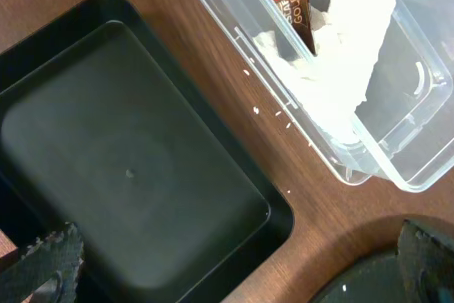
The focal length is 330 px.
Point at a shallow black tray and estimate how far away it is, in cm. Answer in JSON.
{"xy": [76, 134], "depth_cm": 29.7}
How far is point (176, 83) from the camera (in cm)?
31.7
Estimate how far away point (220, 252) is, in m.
0.323
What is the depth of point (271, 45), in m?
0.317
